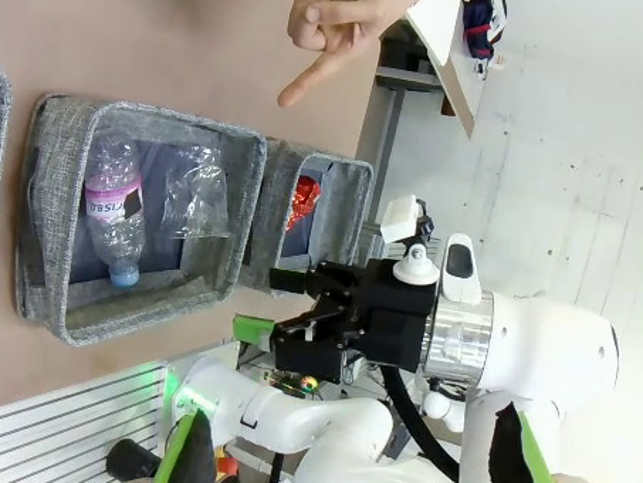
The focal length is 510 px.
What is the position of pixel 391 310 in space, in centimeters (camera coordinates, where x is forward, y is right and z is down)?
(41.9, 5.7, 5.6)

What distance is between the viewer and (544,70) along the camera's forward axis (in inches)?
126.82

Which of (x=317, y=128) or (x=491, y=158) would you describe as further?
(x=491, y=158)

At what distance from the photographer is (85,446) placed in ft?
2.489

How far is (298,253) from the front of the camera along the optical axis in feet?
3.088

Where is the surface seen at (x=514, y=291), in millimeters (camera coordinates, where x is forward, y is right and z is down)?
(3384, 1335, 332)

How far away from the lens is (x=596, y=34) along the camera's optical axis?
2.529m

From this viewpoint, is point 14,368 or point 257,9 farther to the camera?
point 257,9

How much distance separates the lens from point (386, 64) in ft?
10.486

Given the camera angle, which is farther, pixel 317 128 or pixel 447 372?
pixel 317 128

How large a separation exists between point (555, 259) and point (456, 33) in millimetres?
1802

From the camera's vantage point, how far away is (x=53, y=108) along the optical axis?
1.306 ft

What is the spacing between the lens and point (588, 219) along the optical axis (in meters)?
3.149

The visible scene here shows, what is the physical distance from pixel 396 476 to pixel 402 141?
3156mm

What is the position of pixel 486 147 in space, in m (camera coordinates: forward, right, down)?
(3.441, 1.142, -0.672)

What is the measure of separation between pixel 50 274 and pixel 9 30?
21.8 centimetres

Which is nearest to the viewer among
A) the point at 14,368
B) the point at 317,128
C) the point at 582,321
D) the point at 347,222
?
the point at 582,321

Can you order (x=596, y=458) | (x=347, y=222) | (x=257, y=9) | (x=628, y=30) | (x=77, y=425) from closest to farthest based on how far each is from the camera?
(x=257, y=9)
(x=77, y=425)
(x=347, y=222)
(x=628, y=30)
(x=596, y=458)

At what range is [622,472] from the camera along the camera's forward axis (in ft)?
9.913

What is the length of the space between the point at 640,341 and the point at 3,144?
366.5 centimetres

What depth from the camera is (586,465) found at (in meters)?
3.155

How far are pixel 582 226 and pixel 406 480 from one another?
2.949 metres

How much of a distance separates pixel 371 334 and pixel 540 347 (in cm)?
14.6
